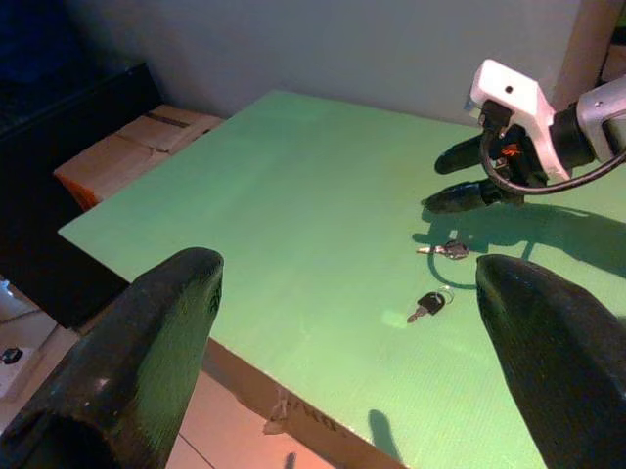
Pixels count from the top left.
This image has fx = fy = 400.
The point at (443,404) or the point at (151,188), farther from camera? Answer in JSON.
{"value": "point at (151,188)"}
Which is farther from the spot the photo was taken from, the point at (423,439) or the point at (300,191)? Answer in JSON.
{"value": "point at (300,191)"}
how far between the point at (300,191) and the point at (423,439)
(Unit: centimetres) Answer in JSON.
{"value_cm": 32}
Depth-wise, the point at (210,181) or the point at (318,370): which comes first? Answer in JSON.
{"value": "point at (318,370)"}
